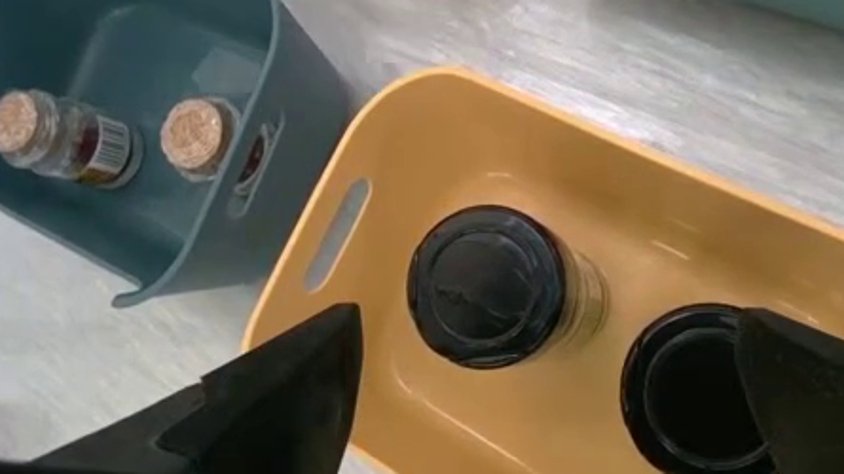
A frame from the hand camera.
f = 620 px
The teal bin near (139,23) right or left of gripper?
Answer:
Left.
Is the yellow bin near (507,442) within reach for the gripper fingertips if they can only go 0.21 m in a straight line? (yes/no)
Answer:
Yes.
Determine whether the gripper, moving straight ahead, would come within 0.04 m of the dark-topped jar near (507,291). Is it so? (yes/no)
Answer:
Yes.
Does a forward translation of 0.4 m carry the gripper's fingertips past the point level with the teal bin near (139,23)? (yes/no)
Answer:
Yes.
